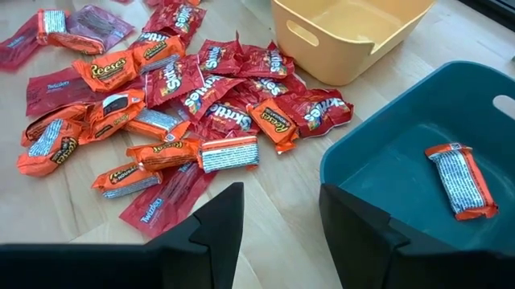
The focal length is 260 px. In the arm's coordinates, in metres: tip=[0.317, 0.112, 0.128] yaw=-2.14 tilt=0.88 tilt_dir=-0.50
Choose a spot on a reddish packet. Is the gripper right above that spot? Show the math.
Reddish packet: at (158, 209)
Spot straight below the gripper: (282, 245)
Offset right in the picture ≈ -0.112 m
Offset up in the picture ≈ 0.029 m
Picture right, in the arm's axes = (cos(yaw), sin(yaw)) = (cos(-2.14), sin(-2.14)) = (-0.539, -0.842)
Picture up, in the arm's axes = (-sin(yaw), cos(yaw)) = (0.842, -0.539)
Move = offset right · picture right + offset up · picture up = -0.112 · (-0.539, -0.842) + 0.029 · (0.842, -0.539) = (0.085, 0.079) m
New position = tip + move = (0.317, 0.112) + (0.085, 0.079) = (0.402, 0.191) m
Distance to move = √(0.085² + 0.079²) = 0.116 m
Lined up (within 0.02 m)? 0.116 ≥ 0.02, so no
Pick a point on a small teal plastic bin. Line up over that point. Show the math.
Small teal plastic bin: at (376, 164)
Spot straight below the gripper: (282, 245)
Offset right in the picture ≈ 0.100 m
Offset up in the picture ≈ 0.079 m
Picture right, in the arm's axes = (cos(yaw), sin(yaw)) = (cos(-2.14), sin(-2.14)) = (-0.539, -0.842)
Picture up, in the arm's axes = (-sin(yaw), cos(yaw)) = (0.842, -0.539)
Move = offset right · picture right + offset up · picture up = 0.100 · (-0.539, -0.842) + 0.079 · (0.842, -0.539) = (0.013, -0.127) m
New position = tip + move = (0.317, 0.112) + (0.013, -0.127) = (0.330, -0.015) m
Distance to move = √(0.013² + (-0.127)²) = 0.128 m
Lined up before the move (within 0.02 m)? 0.128 ≥ 0.02, so no
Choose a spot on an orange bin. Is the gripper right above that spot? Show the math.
Orange bin: at (331, 40)
Spot straight below the gripper: (282, 245)
Offset right in the picture ≈ 0.057 m
Offset up in the picture ≈ 0.184 m
Picture right, in the arm's axes = (cos(yaw), sin(yaw)) = (cos(-2.14), sin(-2.14)) = (-0.539, -0.842)
Picture up, in the arm's axes = (-sin(yaw), cos(yaw)) = (0.842, -0.539)
Move = offset right · picture right + offset up · picture up = 0.057 · (-0.539, -0.842) + 0.184 · (0.842, -0.539) = (0.124, -0.147) m
New position = tip + move = (0.317, 0.112) + (0.124, -0.147) = (0.441, -0.035) m
Distance to move = √(0.124² + (-0.147)²) = 0.192 m
Lined up (within 0.02 m)? 0.192 ≥ 0.02, so no
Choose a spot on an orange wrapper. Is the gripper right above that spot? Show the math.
Orange wrapper: at (274, 121)
Spot straight below the gripper: (282, 245)
Offset right in the picture ≈ -0.004 m
Offset up in the picture ≈ 0.122 m
Picture right, in the arm's axes = (cos(yaw), sin(yaw)) = (cos(-2.14), sin(-2.14)) = (-0.539, -0.842)
Picture up, in the arm's axes = (-sin(yaw), cos(yaw)) = (0.842, -0.539)
Move = offset right · picture right + offset up · picture up = -0.004 · (-0.539, -0.842) + 0.122 · (0.842, -0.539) = (0.105, -0.062) m
New position = tip + move = (0.317, 0.112) + (0.105, -0.062) = (0.422, 0.050) m
Distance to move = √(0.105² + (-0.062)²) = 0.122 m
Lined up (within 0.02 m)? 0.122 ≥ 0.02, so no
